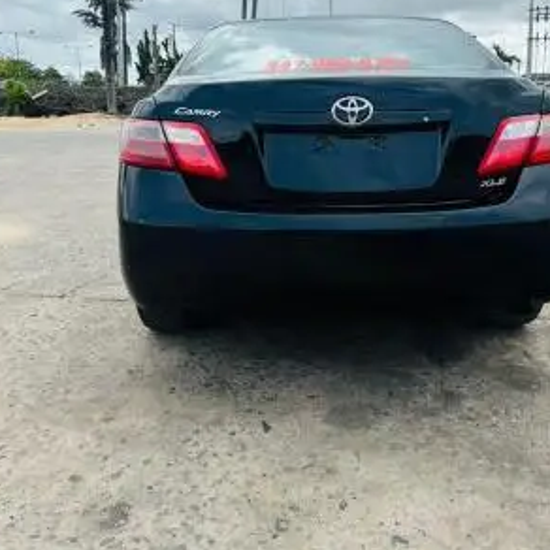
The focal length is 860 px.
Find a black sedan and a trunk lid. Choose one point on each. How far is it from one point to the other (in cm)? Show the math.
Black sedan: pixel (347, 176), depth ≈ 325.5 cm
Trunk lid: pixel (347, 142), depth ≈ 325.5 cm
Gap in the image plane ≈ 12.8 cm
Depth gap = 325.5 - 325.5 = 0.0 cm
Straight-line distance = √(gap in the image plane² + depth gap²) = √(12.8² + 0.0²) = 12.8 cm
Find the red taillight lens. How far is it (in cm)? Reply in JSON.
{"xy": [170, 147], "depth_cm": 334.7}
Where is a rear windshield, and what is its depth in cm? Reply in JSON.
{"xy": [338, 51], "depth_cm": 393.2}
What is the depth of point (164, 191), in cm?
333.9
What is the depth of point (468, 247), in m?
3.267
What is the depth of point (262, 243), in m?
3.237
